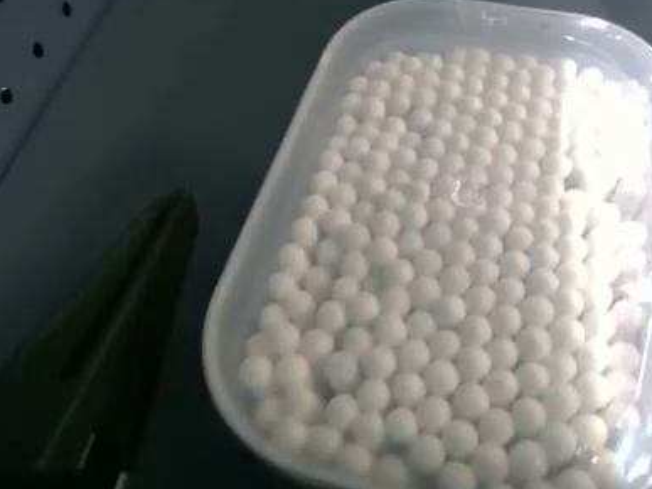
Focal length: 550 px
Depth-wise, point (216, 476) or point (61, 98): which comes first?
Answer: Point (216, 476).
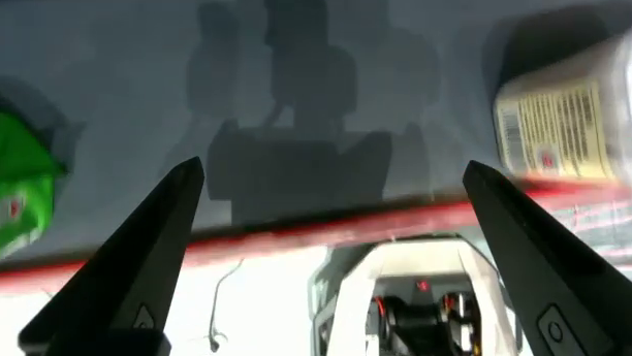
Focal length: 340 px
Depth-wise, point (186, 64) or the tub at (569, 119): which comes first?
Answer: The tub at (569, 119).
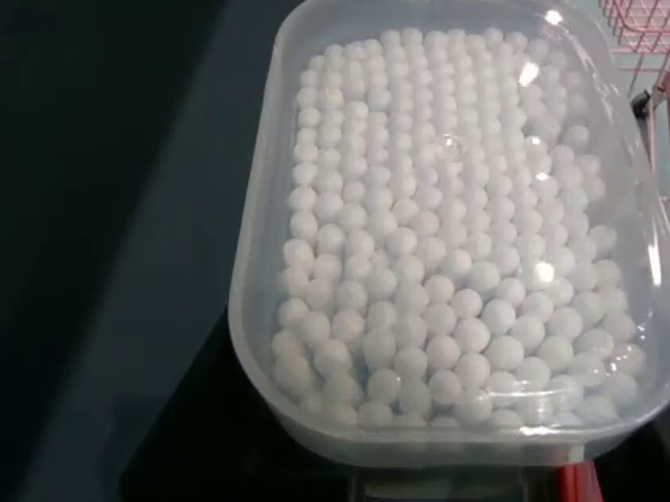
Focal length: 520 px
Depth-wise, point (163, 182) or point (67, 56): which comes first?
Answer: Point (163, 182).
